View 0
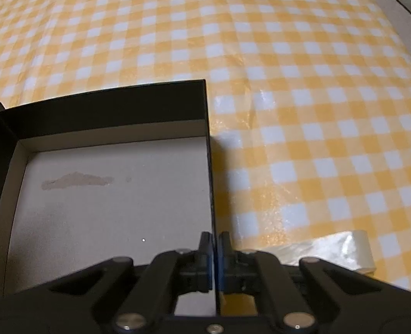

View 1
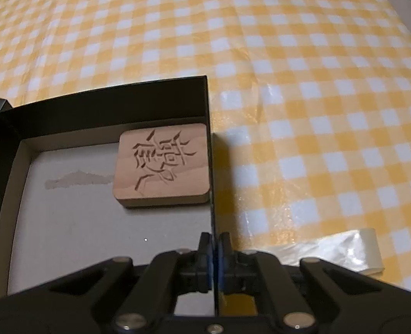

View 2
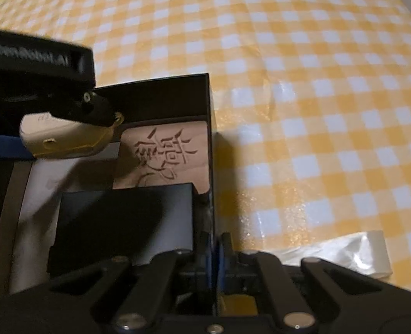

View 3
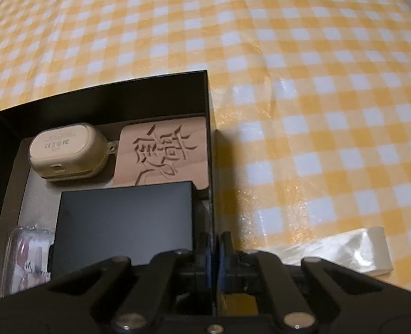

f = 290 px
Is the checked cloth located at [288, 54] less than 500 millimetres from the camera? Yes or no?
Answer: Yes
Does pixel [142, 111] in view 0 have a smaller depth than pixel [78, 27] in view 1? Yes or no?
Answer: Yes
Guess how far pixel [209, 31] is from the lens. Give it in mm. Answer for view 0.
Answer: About 318 millimetres
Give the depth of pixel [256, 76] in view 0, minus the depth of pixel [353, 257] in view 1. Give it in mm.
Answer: 108 millimetres
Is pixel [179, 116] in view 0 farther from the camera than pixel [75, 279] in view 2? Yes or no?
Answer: Yes
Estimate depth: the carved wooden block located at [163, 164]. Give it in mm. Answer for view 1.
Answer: About 218 millimetres
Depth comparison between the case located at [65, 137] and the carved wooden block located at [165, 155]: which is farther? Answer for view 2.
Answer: The carved wooden block
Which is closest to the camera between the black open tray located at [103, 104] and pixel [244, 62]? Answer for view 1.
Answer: The black open tray located at [103, 104]
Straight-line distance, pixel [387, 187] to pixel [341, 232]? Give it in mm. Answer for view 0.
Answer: About 71 millimetres
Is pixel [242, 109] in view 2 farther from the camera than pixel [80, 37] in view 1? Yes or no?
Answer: No
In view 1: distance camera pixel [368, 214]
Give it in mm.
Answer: About 202 millimetres
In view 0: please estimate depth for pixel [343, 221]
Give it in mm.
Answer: About 211 millimetres
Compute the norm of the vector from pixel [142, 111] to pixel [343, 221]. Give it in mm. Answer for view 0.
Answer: About 184 millimetres
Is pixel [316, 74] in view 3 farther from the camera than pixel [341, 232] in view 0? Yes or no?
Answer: Yes
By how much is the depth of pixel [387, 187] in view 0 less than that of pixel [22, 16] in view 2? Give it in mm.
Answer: 165 millimetres
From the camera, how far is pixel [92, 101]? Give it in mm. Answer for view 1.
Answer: About 216 millimetres
